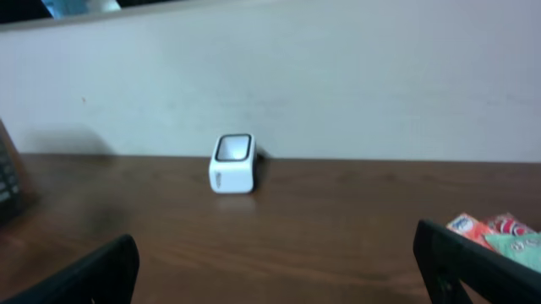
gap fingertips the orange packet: 40cm
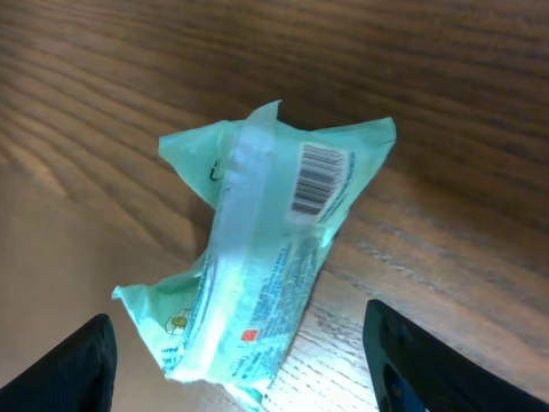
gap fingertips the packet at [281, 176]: 5cm
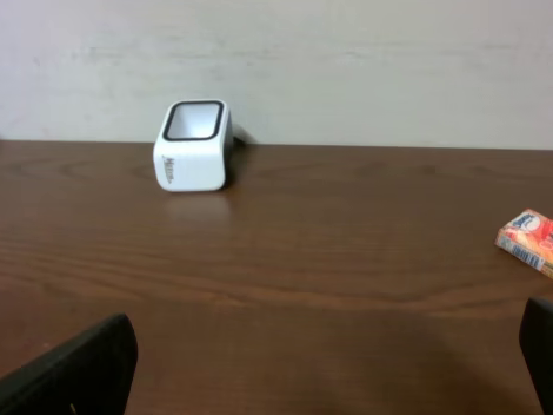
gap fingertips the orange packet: 33cm
